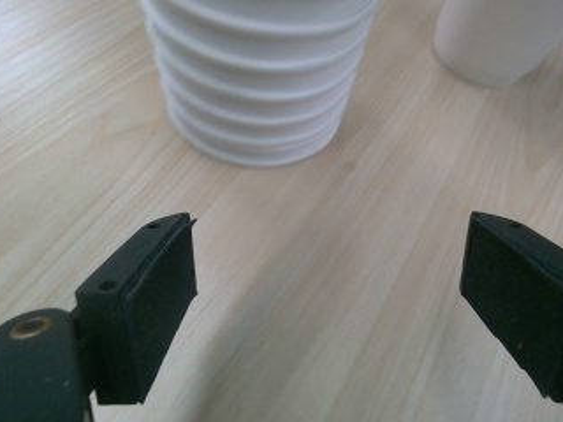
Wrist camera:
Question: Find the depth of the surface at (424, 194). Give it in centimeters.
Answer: 17.8 centimeters

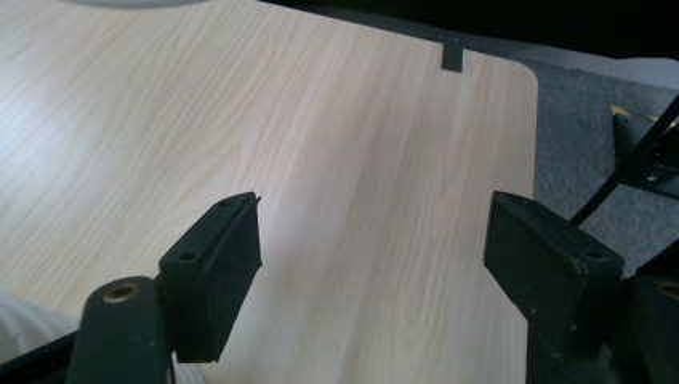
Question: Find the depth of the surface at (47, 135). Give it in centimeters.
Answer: 28.4 centimeters

